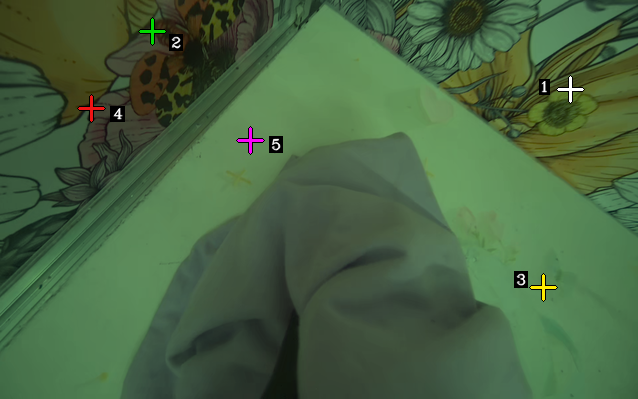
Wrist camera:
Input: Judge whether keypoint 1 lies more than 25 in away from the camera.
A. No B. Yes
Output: A.
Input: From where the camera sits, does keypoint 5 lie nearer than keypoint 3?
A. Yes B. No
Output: A.
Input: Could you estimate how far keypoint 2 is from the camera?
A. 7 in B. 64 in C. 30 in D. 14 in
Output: A.
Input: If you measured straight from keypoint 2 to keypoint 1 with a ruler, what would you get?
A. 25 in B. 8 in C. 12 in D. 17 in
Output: D.
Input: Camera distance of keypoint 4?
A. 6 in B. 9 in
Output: A.
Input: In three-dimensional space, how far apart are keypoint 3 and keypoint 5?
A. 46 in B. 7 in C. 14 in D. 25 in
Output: C.
